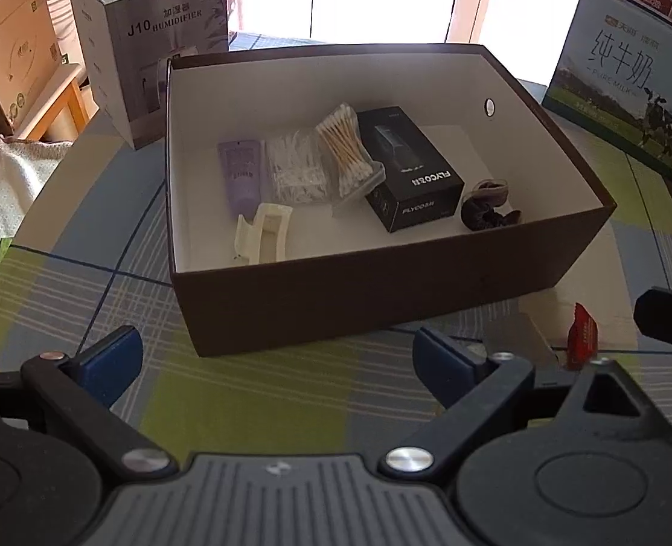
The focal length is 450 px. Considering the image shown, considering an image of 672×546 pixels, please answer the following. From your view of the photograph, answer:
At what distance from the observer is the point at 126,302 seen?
0.354 meters

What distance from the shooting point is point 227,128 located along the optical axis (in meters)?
0.444

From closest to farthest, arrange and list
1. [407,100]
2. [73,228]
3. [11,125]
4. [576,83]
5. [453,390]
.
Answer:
[453,390] → [73,228] → [407,100] → [576,83] → [11,125]

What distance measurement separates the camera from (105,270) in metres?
0.367

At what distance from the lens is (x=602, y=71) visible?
500mm

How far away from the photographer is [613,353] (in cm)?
37.9

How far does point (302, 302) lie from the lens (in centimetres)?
29.5

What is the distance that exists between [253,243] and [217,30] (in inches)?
9.36

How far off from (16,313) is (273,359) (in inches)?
9.23

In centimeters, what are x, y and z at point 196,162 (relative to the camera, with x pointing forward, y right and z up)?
(44.6, -14.5, 11.5)

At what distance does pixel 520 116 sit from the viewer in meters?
0.415

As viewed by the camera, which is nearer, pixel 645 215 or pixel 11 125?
pixel 645 215

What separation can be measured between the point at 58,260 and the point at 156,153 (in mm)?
164

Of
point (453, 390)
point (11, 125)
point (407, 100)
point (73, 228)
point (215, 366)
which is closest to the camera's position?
point (453, 390)

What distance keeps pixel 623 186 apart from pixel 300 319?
1.598 ft

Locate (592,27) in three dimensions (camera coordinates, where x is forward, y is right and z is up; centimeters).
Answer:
(46.6, 35.7, 30.9)

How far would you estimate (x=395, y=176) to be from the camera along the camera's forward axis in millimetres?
407

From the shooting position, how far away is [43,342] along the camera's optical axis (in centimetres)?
31.9

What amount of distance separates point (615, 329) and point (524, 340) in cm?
13.9

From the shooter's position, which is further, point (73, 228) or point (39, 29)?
point (39, 29)

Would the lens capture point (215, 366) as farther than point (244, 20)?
No

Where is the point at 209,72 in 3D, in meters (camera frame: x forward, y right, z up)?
(0.385, -0.118, 0.190)

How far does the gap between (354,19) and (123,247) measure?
1552 millimetres
